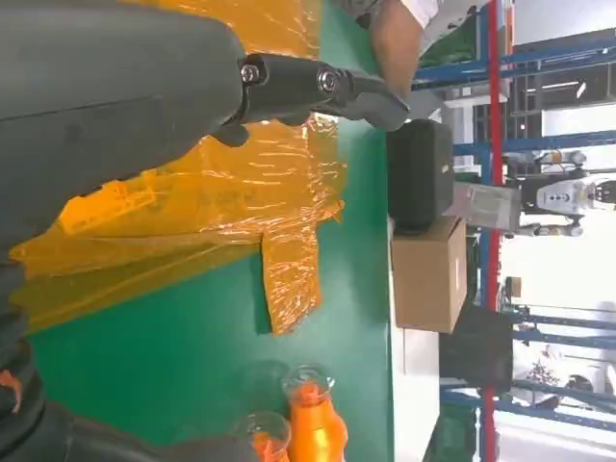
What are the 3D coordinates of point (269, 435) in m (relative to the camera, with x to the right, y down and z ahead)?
(-0.038, 0.205, 0.410)

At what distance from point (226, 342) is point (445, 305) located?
22.65 inches

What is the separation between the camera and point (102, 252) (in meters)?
0.275

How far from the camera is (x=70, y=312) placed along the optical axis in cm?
26.3

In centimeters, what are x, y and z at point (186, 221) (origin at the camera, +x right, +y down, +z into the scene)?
(-10.1, -0.8, 34.4)

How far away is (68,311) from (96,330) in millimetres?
25

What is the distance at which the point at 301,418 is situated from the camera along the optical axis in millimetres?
465

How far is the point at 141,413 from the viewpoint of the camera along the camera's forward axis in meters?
0.309

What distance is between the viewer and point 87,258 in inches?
10.51

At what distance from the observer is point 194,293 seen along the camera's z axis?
0.361 m

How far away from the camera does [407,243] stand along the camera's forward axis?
845 mm

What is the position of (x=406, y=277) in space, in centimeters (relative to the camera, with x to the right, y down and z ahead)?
(20.7, 9.8, 85.9)

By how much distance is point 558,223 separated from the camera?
284.2 cm

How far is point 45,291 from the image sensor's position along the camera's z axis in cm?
24.8

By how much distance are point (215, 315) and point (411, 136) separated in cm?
59.3

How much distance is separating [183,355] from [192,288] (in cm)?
5.7

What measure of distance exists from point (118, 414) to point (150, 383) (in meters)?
0.031

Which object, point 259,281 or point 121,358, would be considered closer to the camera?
point 121,358

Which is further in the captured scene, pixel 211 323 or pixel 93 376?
pixel 211 323
